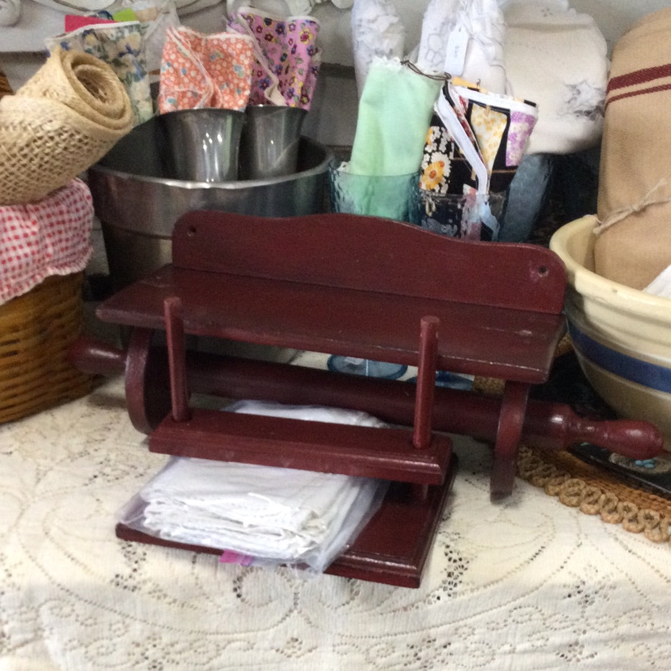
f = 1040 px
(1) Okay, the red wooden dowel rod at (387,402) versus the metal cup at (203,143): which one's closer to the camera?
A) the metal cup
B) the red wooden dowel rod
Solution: B) the red wooden dowel rod
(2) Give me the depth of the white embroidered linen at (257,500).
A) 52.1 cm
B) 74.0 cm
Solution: B) 74.0 cm
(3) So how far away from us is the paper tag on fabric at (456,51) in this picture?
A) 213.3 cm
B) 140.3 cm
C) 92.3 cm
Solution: C) 92.3 cm
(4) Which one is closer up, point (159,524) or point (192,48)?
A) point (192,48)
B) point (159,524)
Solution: B) point (159,524)
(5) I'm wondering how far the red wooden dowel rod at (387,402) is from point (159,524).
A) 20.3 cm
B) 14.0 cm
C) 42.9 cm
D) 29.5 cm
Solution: A) 20.3 cm
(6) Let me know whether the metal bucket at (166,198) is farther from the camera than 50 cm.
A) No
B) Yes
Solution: B) Yes
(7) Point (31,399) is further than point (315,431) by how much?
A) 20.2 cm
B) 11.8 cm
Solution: B) 11.8 cm
